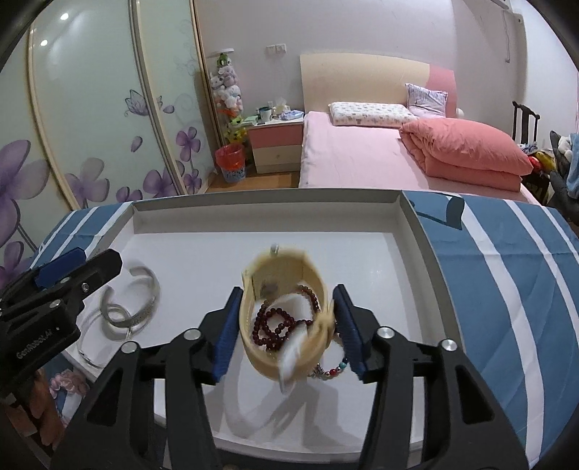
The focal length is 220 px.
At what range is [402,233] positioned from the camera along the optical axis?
0.626 ft

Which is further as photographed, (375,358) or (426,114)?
(426,114)

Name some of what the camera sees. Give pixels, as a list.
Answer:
- cream band (286, 311)

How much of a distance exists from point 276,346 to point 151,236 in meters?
0.209

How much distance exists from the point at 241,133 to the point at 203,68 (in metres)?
0.788

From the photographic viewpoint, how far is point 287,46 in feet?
4.673

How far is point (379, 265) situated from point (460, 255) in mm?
92

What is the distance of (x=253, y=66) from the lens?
5.164ft

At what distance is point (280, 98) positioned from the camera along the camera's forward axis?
174.9cm

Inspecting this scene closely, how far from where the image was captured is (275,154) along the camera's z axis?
1810 mm

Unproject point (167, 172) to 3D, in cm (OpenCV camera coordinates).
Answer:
(-85.1, -43.2, 135.1)

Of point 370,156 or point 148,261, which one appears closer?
point 148,261

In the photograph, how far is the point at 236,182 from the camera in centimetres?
189.5

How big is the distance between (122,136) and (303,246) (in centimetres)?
129.9

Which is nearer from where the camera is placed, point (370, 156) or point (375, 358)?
point (375, 358)

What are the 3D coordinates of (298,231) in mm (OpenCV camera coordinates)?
(9, -3, 218)

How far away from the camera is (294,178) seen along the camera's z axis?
182.8cm

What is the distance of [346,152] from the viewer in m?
1.098
